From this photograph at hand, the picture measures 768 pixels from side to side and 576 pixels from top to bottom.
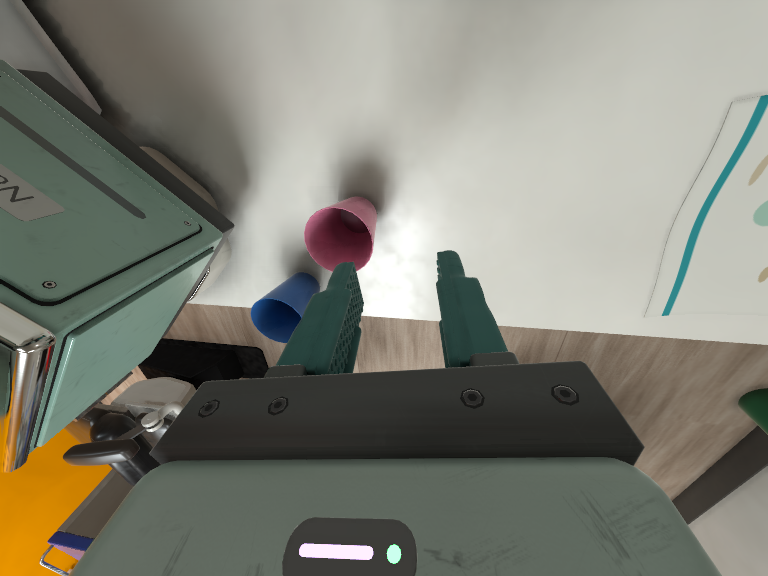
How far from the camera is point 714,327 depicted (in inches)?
12.96

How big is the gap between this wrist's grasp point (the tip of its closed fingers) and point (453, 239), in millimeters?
191

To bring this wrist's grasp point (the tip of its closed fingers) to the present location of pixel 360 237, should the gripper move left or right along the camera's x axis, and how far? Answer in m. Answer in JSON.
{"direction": "left", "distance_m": 0.035}

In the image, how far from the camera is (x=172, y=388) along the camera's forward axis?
4.853ft

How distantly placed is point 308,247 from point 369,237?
7.4cm

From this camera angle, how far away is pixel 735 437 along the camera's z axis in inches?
61.35

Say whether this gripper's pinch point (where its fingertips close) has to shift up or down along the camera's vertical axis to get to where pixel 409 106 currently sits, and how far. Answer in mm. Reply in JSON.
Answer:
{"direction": "up", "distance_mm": 165}

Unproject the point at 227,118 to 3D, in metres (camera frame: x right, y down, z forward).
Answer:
(-0.163, -0.177, 0.291)

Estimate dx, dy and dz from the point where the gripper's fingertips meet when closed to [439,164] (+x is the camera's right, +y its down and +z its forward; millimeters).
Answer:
(49, -120, 130)

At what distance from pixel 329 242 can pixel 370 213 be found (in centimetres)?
5.4

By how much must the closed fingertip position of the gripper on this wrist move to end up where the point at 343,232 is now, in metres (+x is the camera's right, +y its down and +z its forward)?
(-0.055, -0.060, 0.172)

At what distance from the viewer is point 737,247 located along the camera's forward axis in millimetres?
280

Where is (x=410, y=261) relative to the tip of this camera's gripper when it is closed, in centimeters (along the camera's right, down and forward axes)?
(2.5, -2.8, 19.2)

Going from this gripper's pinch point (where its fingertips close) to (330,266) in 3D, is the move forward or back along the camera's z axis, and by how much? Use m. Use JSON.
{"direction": "forward", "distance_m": 0.126}

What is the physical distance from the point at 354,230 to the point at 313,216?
87mm

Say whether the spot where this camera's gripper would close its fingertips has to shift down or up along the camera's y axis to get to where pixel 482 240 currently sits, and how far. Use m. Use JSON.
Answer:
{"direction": "up", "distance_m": 0.049}

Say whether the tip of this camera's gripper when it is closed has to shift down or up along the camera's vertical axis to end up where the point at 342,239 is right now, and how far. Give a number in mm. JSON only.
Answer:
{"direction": "up", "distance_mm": 50}

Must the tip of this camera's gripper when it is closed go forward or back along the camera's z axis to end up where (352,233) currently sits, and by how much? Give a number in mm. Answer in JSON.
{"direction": "forward", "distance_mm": 179}

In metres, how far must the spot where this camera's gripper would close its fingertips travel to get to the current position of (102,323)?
0.195

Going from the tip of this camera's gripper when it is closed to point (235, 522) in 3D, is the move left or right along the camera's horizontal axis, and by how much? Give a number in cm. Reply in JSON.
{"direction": "left", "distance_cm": 3.2}
